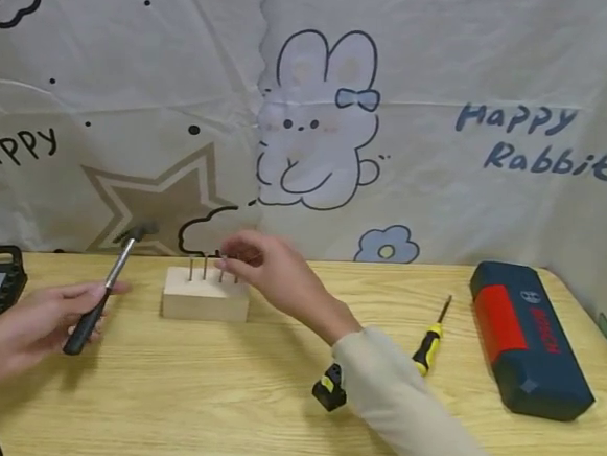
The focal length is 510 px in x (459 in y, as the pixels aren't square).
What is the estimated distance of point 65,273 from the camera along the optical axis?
651 mm

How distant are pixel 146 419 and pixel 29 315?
168 mm

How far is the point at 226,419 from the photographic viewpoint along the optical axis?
0.52 m

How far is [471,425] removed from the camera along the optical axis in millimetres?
578

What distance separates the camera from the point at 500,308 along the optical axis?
669 mm

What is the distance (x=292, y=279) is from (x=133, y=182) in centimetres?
24.8

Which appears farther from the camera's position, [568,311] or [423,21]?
[568,311]

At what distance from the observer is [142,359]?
22.15 inches

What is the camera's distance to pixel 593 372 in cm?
66.9

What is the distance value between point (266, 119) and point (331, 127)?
8.3 cm

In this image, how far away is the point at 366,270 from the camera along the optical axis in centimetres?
75.2

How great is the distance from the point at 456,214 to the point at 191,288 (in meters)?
0.38

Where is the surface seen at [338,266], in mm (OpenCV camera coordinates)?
(48, 60, 754)

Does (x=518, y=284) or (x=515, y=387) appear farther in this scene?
(x=518, y=284)

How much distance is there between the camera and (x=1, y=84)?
51.1 centimetres

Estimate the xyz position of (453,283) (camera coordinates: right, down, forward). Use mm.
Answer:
(202, 84, 749)

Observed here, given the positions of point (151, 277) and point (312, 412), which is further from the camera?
point (151, 277)

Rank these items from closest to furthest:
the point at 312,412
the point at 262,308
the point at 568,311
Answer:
1. the point at 312,412
2. the point at 262,308
3. the point at 568,311

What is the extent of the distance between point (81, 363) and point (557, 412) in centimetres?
50.1

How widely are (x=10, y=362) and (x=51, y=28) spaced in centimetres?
36.4

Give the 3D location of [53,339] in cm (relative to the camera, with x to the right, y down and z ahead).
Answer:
(-25.2, 12.6, 49.4)

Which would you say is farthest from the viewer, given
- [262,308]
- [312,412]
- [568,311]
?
[568,311]

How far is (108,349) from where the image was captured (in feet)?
1.85
